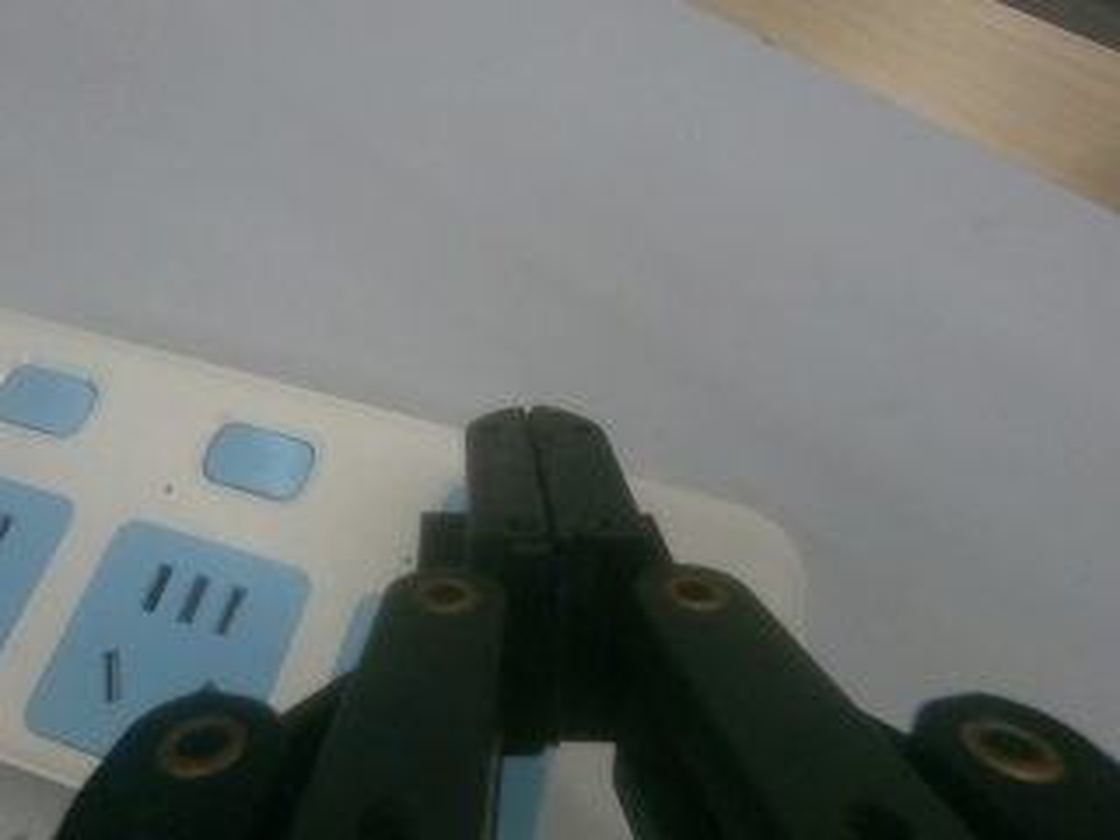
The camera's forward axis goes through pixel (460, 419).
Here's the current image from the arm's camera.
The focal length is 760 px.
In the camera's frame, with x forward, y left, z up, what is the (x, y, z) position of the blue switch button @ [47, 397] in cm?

(13.6, 7.4, 0.4)

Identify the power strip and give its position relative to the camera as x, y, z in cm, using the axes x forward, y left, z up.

(12.5, 5.9, -1.8)

